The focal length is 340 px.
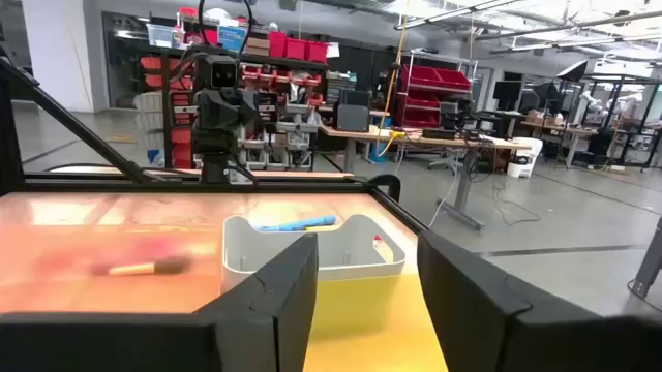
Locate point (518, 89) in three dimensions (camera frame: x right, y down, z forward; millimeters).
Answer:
(2882, -1534, 5149)

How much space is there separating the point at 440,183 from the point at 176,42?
3.138 metres

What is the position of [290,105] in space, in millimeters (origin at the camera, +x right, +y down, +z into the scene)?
(-282, -550, 2233)

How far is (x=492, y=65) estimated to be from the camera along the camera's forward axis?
572.2 centimetres

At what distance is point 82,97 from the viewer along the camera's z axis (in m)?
4.703

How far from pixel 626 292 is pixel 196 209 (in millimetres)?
2694

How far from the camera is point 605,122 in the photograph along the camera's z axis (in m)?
5.287

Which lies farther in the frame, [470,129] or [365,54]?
[365,54]

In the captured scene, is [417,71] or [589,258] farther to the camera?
[417,71]

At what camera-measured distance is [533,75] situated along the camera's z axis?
5.830 meters

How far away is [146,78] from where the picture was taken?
247.8 cm

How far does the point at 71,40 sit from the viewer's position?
4.482 meters

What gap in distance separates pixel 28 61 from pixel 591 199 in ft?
24.484

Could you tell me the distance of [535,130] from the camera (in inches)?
223.39

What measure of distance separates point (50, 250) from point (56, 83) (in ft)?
18.521

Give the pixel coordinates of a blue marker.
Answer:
[297, 225]

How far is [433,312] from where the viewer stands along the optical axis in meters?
0.091

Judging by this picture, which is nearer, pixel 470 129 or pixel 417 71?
pixel 470 129
